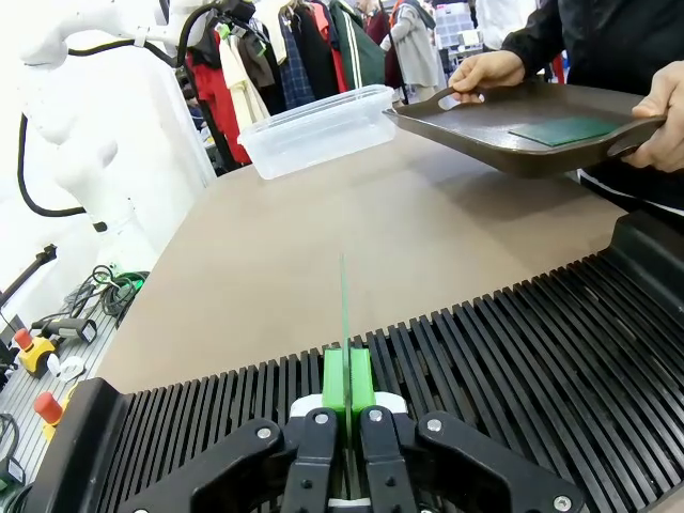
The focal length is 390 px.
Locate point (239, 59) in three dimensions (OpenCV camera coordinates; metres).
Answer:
(-0.509, -1.018, 1.689)

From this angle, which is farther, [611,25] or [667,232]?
[611,25]

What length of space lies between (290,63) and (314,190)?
1362 mm

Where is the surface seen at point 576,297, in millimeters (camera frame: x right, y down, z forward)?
(162, 23, 232)

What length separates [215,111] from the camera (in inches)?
77.38

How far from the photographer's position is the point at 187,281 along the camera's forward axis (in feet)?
1.54

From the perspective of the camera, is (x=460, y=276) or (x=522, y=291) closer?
(x=522, y=291)

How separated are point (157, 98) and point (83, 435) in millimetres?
1951

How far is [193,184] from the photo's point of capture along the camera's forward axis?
1936mm

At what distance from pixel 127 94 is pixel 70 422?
6.288ft

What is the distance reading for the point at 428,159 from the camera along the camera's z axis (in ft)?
1.98

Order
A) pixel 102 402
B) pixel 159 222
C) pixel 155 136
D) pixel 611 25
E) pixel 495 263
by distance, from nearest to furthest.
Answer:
pixel 102 402, pixel 495 263, pixel 611 25, pixel 155 136, pixel 159 222

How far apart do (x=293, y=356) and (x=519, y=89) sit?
576 millimetres

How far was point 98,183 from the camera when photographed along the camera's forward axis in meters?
0.77

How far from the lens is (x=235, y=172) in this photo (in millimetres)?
956

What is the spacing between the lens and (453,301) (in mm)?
288

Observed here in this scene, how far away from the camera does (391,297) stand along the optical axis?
1.038 feet

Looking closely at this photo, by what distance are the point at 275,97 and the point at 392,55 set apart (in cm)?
163.0

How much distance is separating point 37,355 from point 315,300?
0.73 metres

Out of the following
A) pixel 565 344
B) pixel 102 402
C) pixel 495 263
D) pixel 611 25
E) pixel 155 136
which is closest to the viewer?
pixel 565 344

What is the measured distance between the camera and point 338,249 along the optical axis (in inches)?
16.48

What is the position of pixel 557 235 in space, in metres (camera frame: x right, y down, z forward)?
(0.199, -0.026, 0.320)

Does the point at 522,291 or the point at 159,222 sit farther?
the point at 159,222
